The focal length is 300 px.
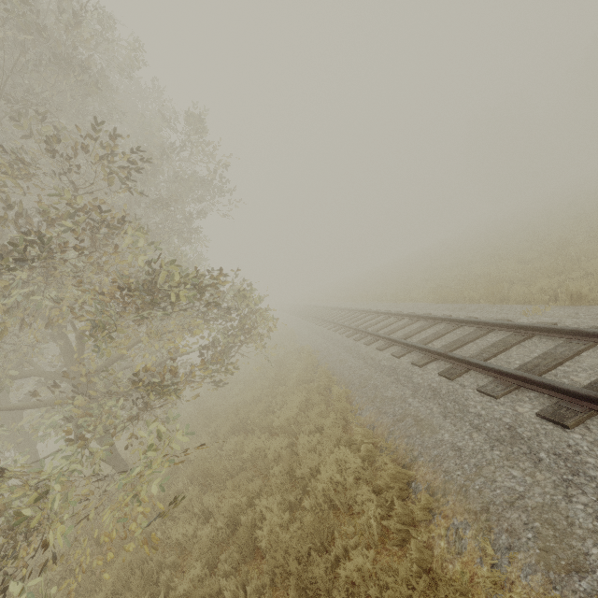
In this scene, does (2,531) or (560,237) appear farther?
(560,237)

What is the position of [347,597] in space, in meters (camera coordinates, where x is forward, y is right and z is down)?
(3.39, 0.55, 3.38)

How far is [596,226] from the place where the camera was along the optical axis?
1384 centimetres

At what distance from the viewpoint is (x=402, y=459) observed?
4.68 meters

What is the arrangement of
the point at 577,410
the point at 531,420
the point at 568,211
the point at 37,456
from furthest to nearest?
1. the point at 568,211
2. the point at 37,456
3. the point at 531,420
4. the point at 577,410

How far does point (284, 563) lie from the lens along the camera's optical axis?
3615mm

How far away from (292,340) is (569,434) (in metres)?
16.3

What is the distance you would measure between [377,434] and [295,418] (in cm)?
308

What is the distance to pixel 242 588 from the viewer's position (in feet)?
13.1

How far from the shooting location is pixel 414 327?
9.70 meters

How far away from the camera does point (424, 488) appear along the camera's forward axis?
13.2 ft

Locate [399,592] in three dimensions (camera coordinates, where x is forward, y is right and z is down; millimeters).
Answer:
(2699, 907, 2653)

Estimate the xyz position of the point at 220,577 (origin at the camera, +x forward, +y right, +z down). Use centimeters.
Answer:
(411, -107, 384)

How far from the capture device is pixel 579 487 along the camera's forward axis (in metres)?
2.98

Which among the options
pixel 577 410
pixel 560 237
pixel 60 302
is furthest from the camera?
pixel 560 237

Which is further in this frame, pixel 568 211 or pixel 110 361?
pixel 568 211

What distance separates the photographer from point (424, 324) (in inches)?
368

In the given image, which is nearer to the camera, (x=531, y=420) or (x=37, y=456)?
(x=531, y=420)

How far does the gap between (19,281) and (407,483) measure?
6566 mm

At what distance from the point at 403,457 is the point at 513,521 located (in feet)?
5.95

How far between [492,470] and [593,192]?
30.4 meters

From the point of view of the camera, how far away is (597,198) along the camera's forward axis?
19984 mm
